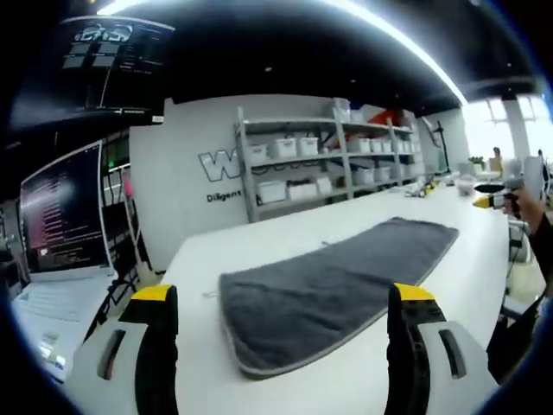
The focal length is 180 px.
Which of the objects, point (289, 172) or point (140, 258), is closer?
point (140, 258)

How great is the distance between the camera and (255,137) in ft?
9.10

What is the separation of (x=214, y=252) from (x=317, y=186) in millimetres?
2404

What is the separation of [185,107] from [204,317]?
305.7 centimetres

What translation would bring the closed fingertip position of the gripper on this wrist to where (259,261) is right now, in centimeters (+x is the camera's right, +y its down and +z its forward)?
(-5.9, 11.8, 42.2)

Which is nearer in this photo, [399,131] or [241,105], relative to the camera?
[241,105]

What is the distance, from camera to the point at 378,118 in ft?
12.86

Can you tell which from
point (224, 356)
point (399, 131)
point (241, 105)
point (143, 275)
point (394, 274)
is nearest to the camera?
point (224, 356)

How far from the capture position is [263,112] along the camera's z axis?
2.85m

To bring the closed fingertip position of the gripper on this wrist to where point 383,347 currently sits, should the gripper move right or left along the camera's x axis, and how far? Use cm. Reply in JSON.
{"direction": "right", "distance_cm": 14.1}

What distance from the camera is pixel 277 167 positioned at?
9.764 feet

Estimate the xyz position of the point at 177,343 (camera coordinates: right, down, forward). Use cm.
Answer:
(-17.6, 23.6, 21.3)

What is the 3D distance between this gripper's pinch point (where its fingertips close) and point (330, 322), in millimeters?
194

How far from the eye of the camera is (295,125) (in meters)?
2.62

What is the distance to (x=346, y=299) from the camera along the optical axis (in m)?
0.29

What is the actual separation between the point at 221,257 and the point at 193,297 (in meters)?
0.26

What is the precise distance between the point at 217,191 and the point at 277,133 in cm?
136.9

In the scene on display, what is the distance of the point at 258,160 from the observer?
7.786 ft

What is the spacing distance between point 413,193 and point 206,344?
1.38 meters

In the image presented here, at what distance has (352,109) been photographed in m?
3.56

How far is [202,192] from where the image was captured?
255.6 centimetres

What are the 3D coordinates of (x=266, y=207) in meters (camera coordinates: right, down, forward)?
(-0.171, 0.005, 2.398)

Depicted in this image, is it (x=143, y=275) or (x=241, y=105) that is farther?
(x=241, y=105)

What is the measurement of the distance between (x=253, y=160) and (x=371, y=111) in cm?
358.1

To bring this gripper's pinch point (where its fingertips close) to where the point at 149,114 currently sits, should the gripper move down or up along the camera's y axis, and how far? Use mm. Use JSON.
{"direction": "up", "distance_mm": 258}

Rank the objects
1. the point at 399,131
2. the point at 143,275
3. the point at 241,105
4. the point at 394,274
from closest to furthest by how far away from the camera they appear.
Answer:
the point at 394,274 → the point at 143,275 → the point at 241,105 → the point at 399,131

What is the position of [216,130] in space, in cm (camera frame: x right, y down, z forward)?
(-99.2, -120.1, 259.0)
